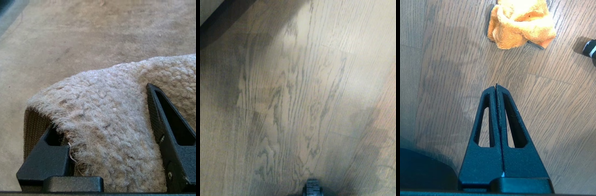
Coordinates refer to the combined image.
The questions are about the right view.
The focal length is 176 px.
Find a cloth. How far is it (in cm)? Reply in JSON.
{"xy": [521, 25], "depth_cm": 30.5}
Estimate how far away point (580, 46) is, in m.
0.388
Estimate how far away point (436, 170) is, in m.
0.461
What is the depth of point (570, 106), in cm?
45.5
